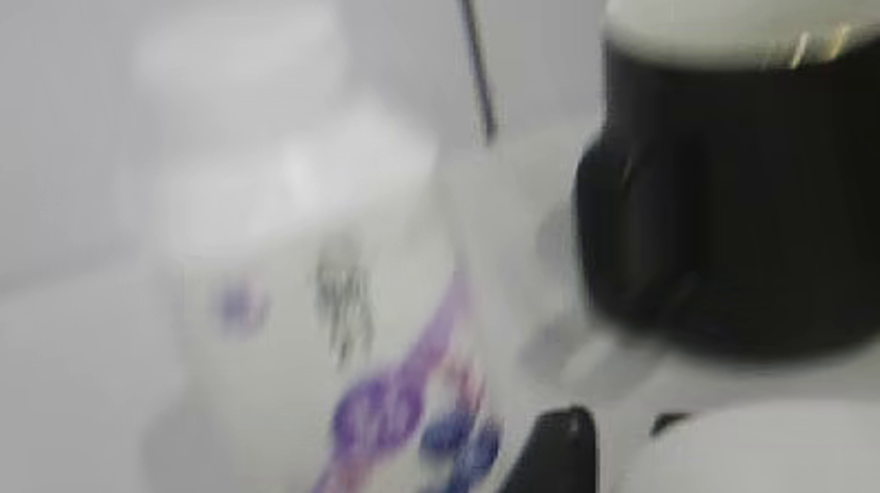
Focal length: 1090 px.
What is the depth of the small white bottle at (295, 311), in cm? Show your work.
Real size ≈ 5.1 cm
Edges: (184, 344), (458, 264)
Size in the image = sqrt((458 - 184)^2 + (344 - 264)^2) = 285 px
Distance = focal length * real size / size in the image = 1090 * 5.1 / 285 = 19.5 cm
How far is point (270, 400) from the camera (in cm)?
20.1
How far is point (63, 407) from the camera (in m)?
0.307
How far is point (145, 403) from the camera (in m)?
0.304
